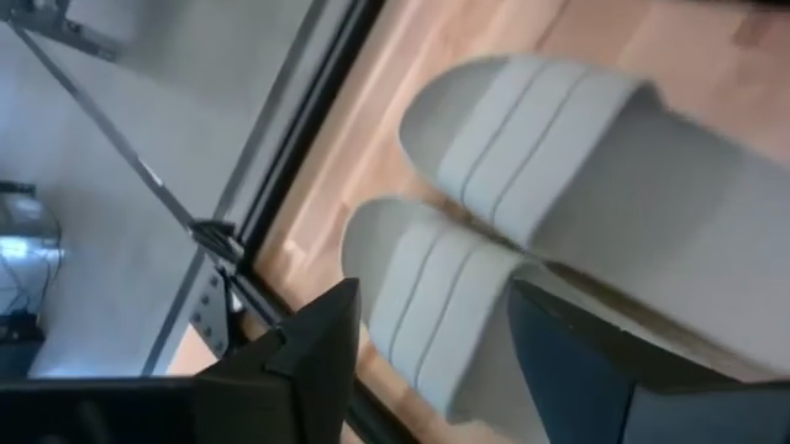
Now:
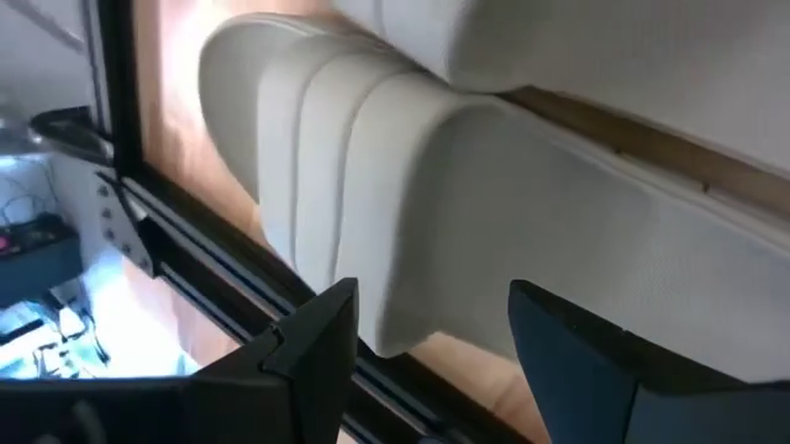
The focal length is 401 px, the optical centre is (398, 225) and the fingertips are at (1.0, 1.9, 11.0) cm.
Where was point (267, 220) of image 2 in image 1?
[376, 321]
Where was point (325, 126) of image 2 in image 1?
[444, 264]
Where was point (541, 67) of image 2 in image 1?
[575, 251]
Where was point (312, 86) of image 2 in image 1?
[439, 243]
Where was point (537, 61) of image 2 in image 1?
[574, 248]
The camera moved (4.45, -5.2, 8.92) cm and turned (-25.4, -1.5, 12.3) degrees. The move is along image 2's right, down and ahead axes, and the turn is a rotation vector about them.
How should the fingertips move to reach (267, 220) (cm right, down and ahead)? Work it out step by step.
In image 1: (376, 321)
Lens distortion: small
With the camera's turn undone = (376, 321) rotated by (25.4, 1.5, -12.3) degrees = (388, 143)
Shift in x = 388 − 267 = 121 px
Pixels from centre = 388 − 398 = -10 px
Depth = (focal length × move right − pixels from centre × move ahead) / shift = (401 × 4.45 − (-10) × 8.92) / 121 = (1784.45 − (-89.2)) / 121 = 1873.65 / 121 = 15.5 cm
Right of the camera = (x − centre x) × depth / focal length = (267 − 398) × 15.5 / 401 = -5.1 cm
Down from the camera = (y − centre y) × depth / focal length = (220 − 225) × 15.5 / 401 = -0.2 cm
From the fingertips = (right, down, depth) − fingertips = (-5.1, -0.2, 15.5) − (1.0, 1.9, 11.0) = (-6.1, -2.1, 4.5) cm
Between the fingers? no
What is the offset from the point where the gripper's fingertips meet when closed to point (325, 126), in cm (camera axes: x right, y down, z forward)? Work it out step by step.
In image 1: (444, 264)
Lens distortion: small
With the camera's turn undone = (444, 264) rotated by (25.4, 1.5, -12.3) degrees = (446, 68)
Shift in x = 446 − 325 = 121 px
Pixels from centre = 446 − 398 = 48 px
Depth = (focal length × move right − pixels from centre × move ahead) / shift = (401 × 4.45 − 48 × 8.92) / 121 = (1784.45 − 428.16) / 121 = 1356.29 / 121 = 11.2 cm
Right of the camera = (x − centre x) × depth / focal length = (325 − 398) × 11.2 / 401 = -2.0 cm
Down from the camera = (y − centre y) × depth / focal length = (126 − 225) × 11.2 / 401 = -2.8 cm
From the fingertips = (right, down, depth) − fingertips = (-2.0, -2.8, 11.2) − (1.0, 1.9, 11.0) = (-3.0, -4.7, 0.2) cm
Between the fingers? no
